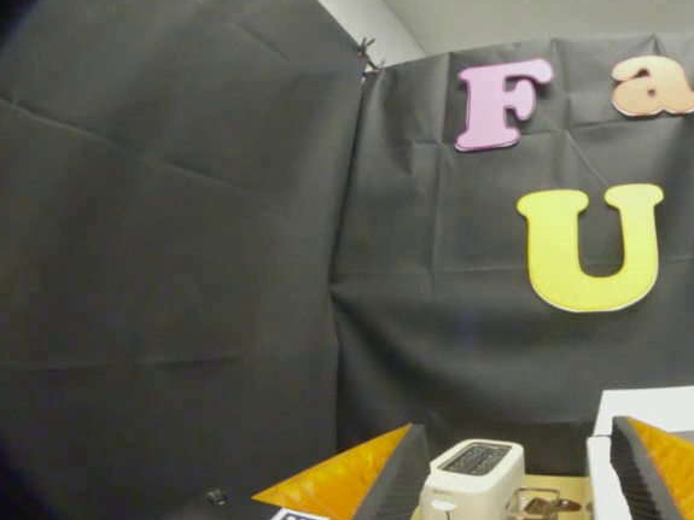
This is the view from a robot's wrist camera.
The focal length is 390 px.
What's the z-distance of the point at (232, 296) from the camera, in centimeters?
83.9 centimeters
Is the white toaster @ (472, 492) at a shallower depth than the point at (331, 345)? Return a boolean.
true
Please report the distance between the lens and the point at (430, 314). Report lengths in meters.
0.921 meters
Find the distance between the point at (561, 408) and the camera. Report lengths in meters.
0.701 meters
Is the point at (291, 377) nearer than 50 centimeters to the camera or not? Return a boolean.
false
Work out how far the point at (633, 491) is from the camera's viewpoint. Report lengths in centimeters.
7.6 centimeters
